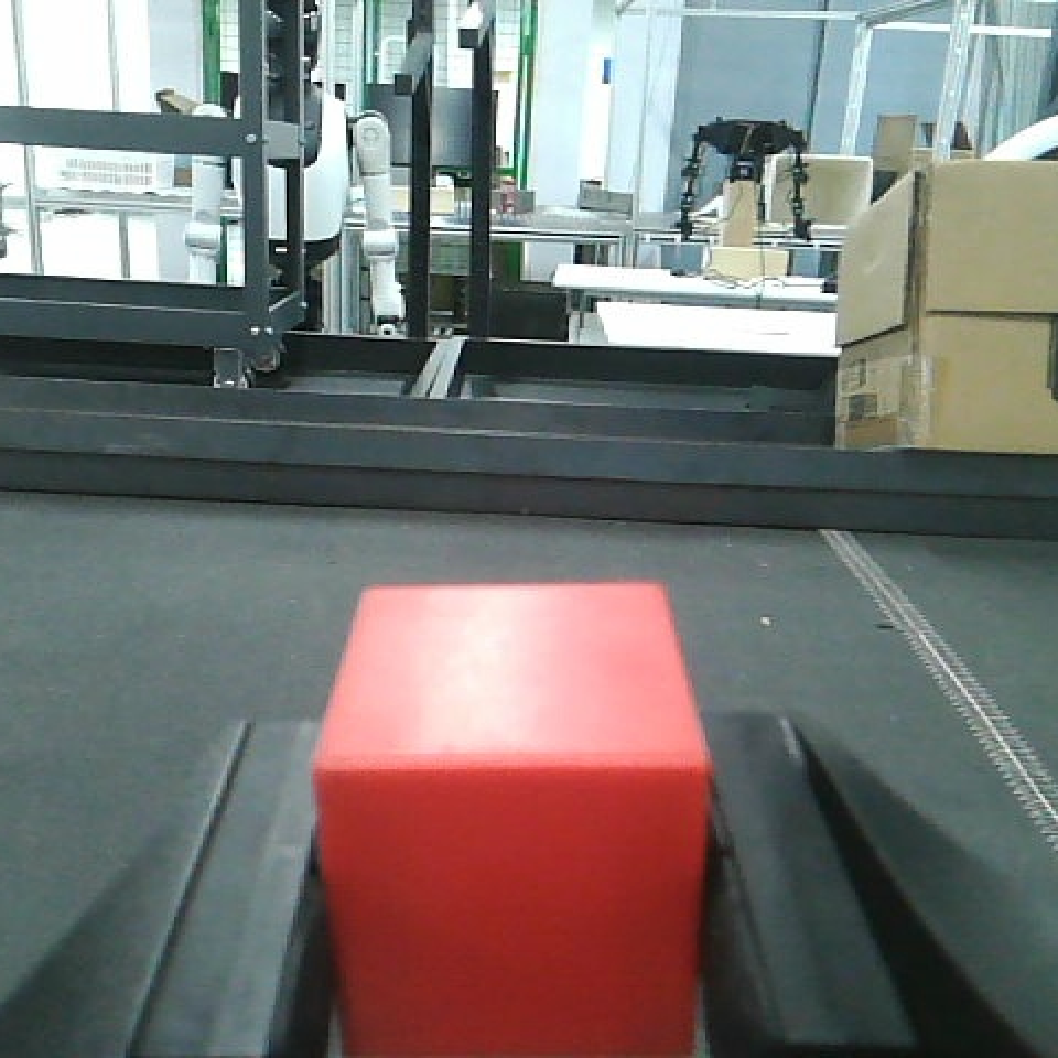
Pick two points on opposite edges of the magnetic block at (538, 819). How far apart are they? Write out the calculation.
Physical size ≈ 3.1 cm
Edges: (318, 819), (713, 819)
Size in the image = 713 - 318 = 395 px
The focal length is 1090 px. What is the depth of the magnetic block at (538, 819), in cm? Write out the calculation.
Depth = focal length × physical size / size in the image = 1090 × 3.1 / 395 = 8.6 cm
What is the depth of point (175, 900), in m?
0.082
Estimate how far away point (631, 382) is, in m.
1.883
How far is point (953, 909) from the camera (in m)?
0.077
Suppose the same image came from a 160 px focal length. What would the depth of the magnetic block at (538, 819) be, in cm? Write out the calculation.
Depth = focal length × physical size / size in the image = 160 × 3.1 / 395 = 1.3 cm
